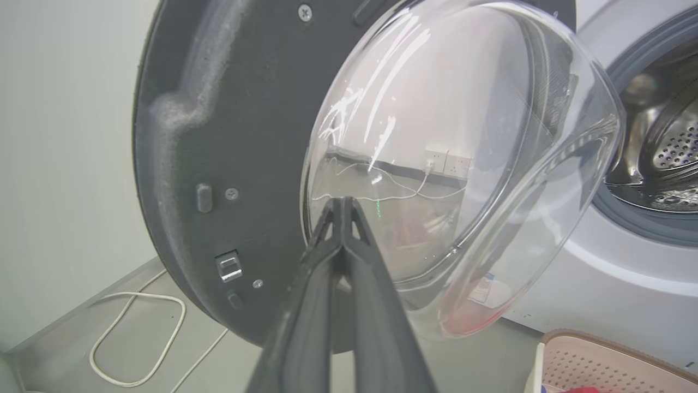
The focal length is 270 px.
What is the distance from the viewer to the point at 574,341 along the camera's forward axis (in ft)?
1.423

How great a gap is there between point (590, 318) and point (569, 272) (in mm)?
116

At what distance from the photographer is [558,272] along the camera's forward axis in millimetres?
479

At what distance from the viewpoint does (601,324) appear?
1.570 ft

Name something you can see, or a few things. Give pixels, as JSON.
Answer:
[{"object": "white cable", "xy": [137, 339]}, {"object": "glass bowl", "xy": [452, 153]}]

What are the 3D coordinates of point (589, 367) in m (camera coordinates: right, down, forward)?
(0.425, 0.313, 0.438)

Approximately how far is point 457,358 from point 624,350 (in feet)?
0.937

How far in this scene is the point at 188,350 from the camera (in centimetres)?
61.3

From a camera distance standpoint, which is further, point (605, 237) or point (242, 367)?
point (242, 367)

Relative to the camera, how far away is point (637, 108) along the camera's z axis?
352 millimetres

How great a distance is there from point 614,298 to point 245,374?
731mm

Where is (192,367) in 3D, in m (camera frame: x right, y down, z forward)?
(-0.347, 0.398, 0.574)

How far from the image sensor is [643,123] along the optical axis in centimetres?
36.1

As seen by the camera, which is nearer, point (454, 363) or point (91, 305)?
point (454, 363)

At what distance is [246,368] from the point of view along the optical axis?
1.862ft

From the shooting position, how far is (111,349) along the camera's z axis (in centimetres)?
62.7

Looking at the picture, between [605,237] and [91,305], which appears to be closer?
[605,237]

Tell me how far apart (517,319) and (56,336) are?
46.09 inches
